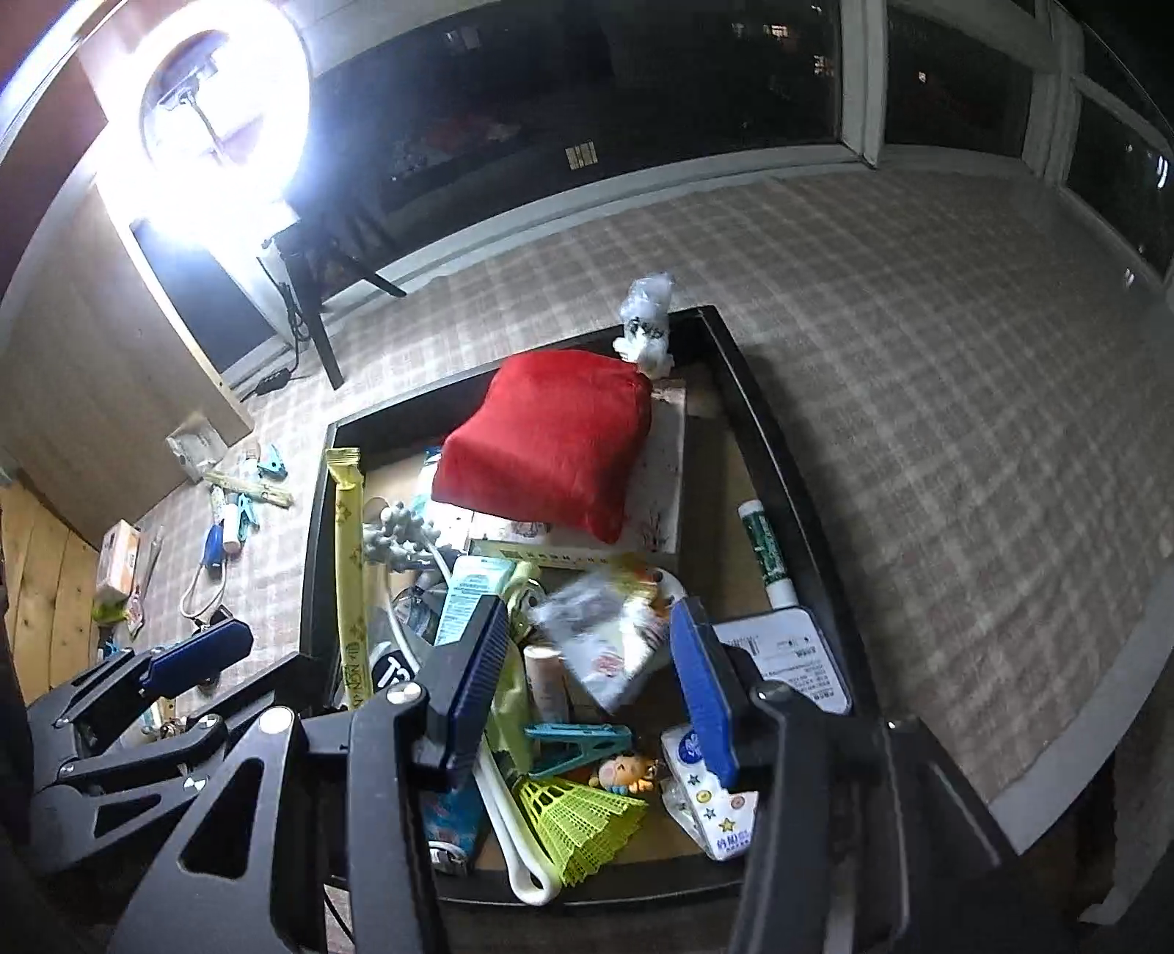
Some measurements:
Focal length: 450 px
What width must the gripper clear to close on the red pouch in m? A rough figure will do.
approximately 0.09 meters
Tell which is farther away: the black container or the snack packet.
the black container
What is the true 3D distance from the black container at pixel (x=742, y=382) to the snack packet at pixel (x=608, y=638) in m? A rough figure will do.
approximately 0.17 meters
